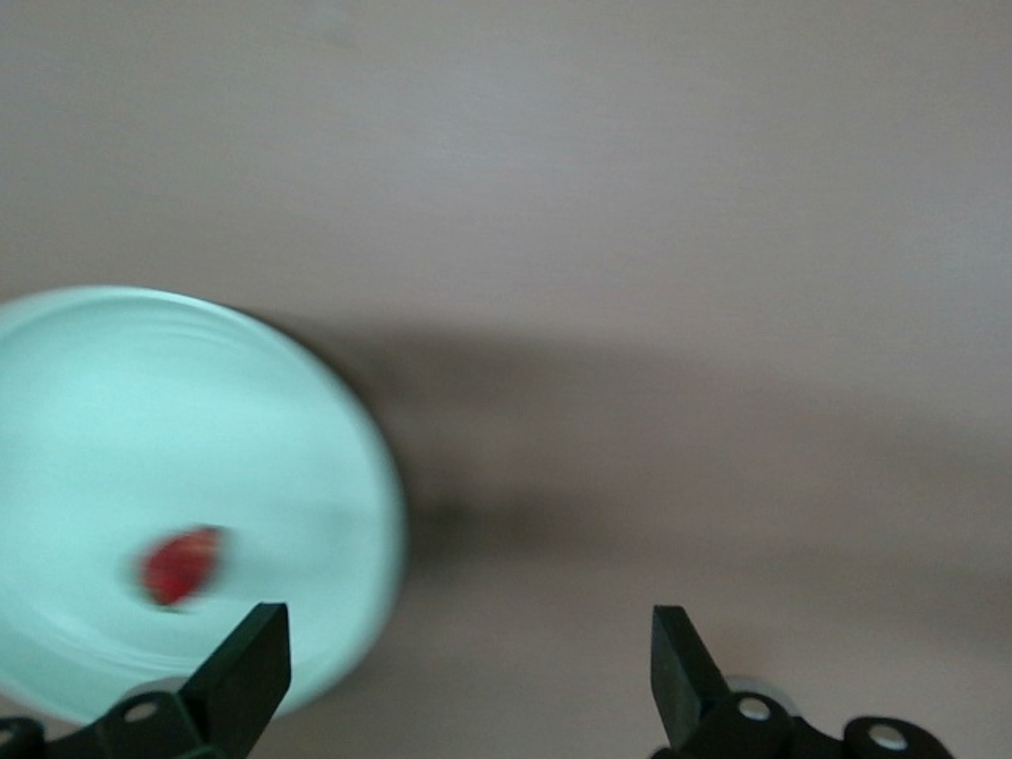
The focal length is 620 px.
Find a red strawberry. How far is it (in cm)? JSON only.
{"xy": [177, 568], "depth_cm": 25.6}
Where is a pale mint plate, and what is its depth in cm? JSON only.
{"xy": [163, 415], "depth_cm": 26.3}
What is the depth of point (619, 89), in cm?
24.8
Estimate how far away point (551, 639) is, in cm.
30.1
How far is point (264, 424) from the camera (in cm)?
26.6
